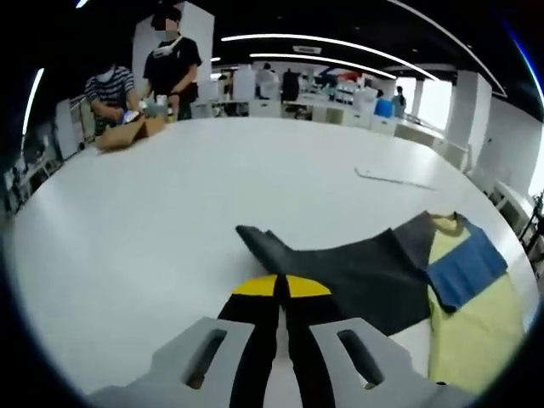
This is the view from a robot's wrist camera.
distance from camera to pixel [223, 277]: 0.183 m
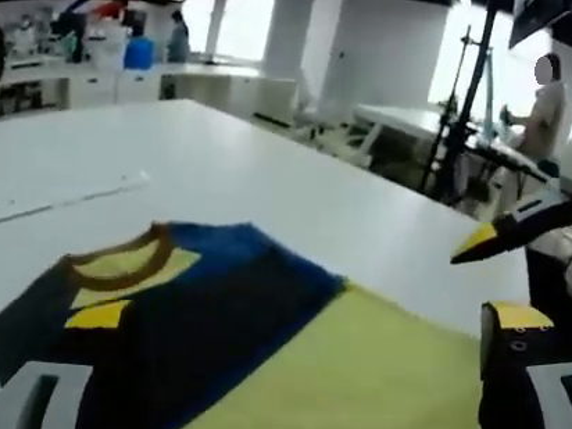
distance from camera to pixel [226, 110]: 2.770 m
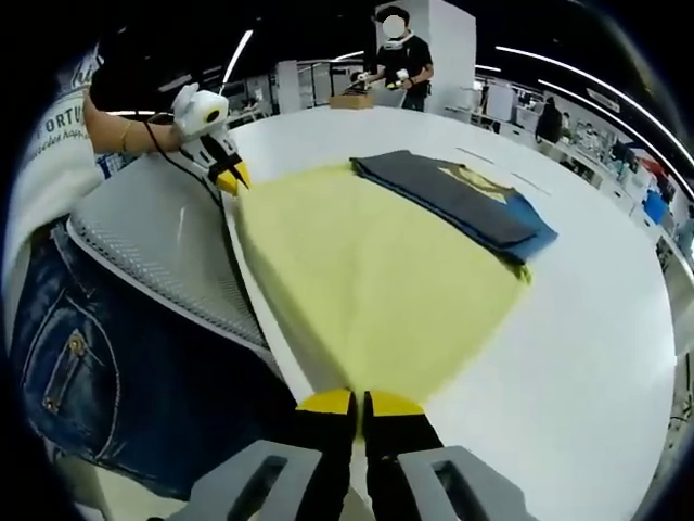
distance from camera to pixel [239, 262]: 0.219 m
